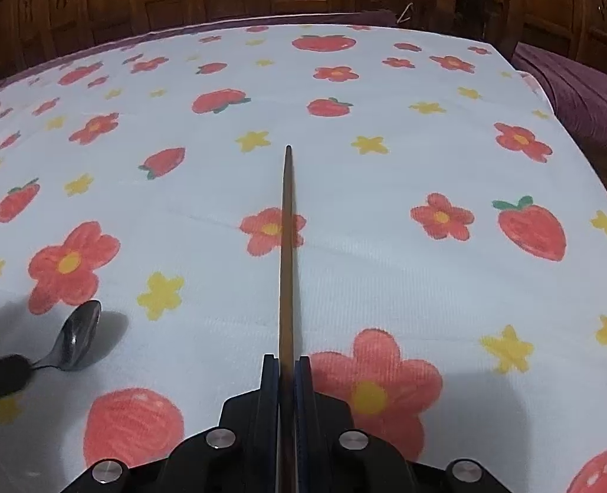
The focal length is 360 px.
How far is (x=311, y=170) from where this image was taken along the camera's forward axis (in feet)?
0.734

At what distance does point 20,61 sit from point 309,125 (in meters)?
1.725

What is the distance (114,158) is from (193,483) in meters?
0.263

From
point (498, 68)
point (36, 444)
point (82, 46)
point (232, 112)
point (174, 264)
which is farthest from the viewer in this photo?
point (82, 46)

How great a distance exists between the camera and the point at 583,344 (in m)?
0.136

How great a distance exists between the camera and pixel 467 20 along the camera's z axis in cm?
64.3

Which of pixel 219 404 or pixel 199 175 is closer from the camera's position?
pixel 219 404

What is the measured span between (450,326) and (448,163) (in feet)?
0.410

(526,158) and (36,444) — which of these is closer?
(36,444)

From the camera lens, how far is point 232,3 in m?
0.974

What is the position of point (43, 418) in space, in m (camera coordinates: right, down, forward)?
(-0.120, 0.077, 0.121)

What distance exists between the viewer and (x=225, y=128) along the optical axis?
0.872 feet

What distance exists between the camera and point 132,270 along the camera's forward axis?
177mm

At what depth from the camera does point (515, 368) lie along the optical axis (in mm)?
133

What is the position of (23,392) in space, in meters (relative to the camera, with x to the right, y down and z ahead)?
(-0.138, 0.069, 0.129)

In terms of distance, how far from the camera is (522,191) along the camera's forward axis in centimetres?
20.9

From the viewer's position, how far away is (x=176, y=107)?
0.997 ft

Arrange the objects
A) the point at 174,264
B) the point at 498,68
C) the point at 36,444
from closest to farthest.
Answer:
the point at 36,444, the point at 174,264, the point at 498,68

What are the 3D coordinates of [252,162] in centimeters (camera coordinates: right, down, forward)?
(-3.3, -5.6, 23.4)

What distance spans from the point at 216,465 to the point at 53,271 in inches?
6.95

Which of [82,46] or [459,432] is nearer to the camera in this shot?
[459,432]

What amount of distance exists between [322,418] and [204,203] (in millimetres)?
155

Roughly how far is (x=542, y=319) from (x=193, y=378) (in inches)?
6.49
